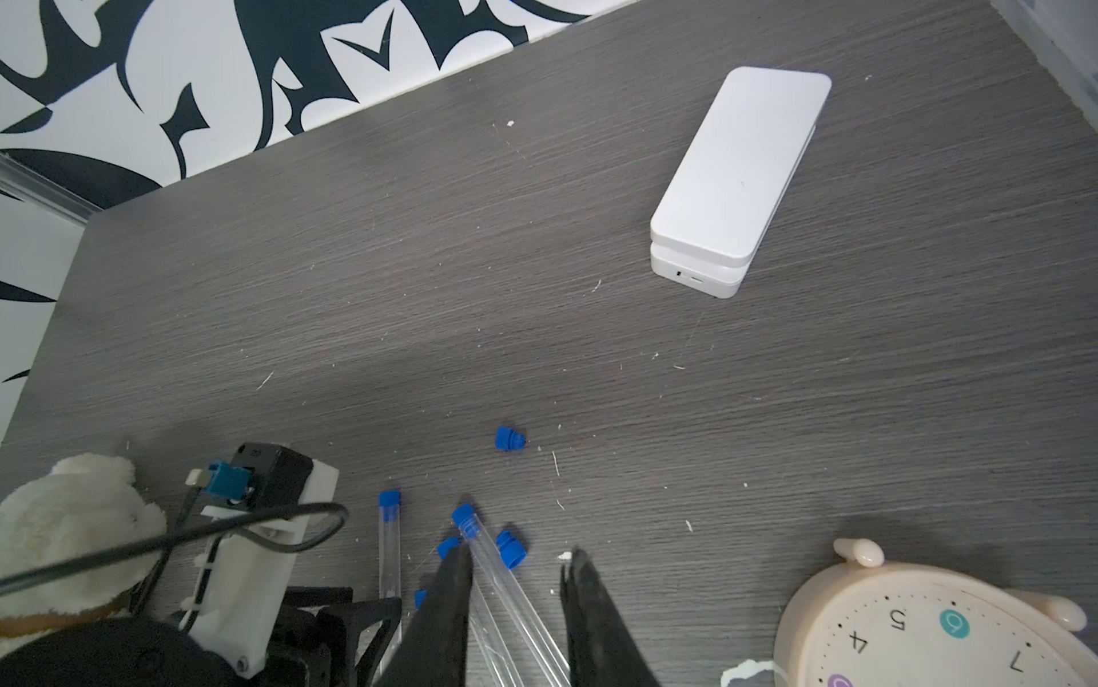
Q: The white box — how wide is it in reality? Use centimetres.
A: 6.8
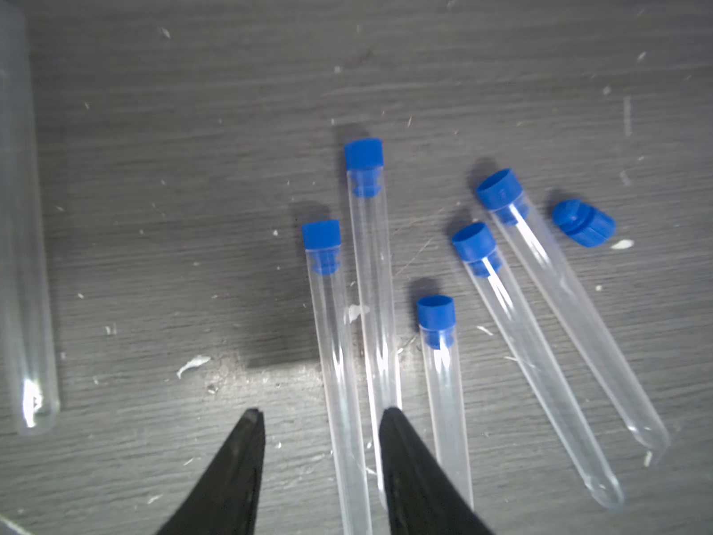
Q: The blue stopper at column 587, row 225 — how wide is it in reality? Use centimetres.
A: 1.6
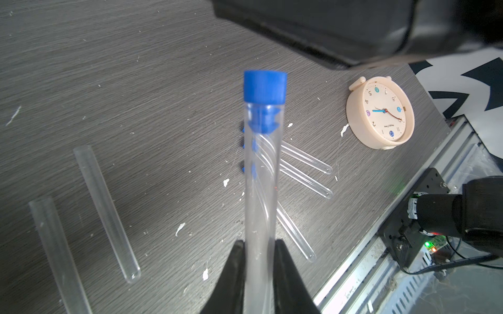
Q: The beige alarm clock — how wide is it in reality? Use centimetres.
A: 13.0
